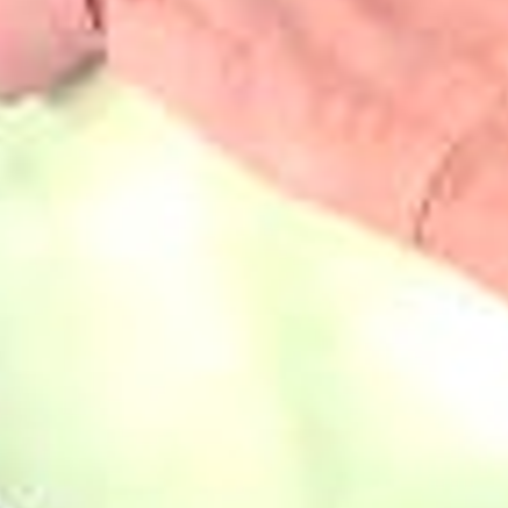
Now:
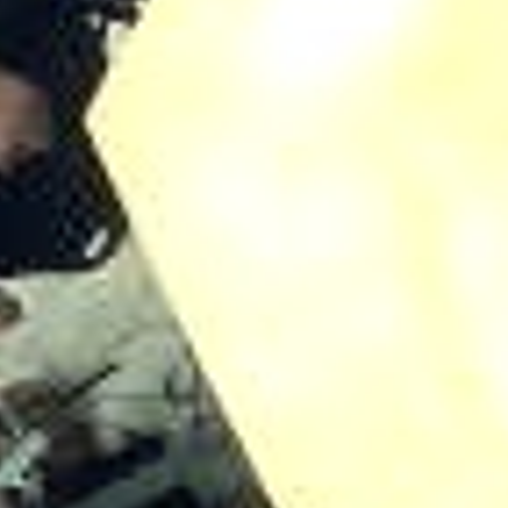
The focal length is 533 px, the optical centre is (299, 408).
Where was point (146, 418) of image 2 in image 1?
hidden
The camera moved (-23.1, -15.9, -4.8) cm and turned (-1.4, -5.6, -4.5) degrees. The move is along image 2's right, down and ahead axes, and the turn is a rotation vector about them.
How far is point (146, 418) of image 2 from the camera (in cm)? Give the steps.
In image 1: hidden, so can't triangulate
Estimated depth ~ 208.5 cm
